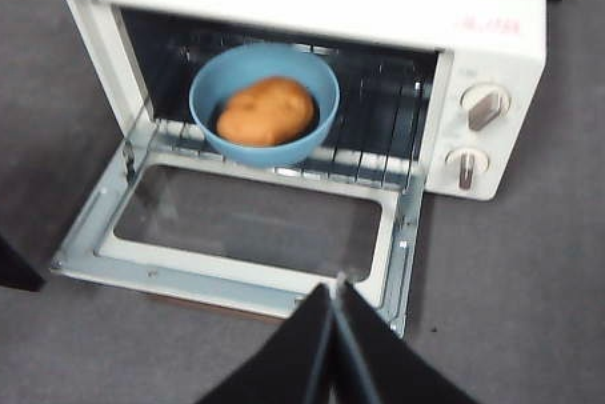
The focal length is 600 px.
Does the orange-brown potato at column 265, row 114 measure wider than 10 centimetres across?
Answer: no
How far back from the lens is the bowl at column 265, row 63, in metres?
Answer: approximately 0.516 metres
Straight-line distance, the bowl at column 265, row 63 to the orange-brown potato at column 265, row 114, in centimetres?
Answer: approximately 6.7 centimetres
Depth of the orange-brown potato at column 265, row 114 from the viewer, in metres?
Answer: approximately 0.471 metres
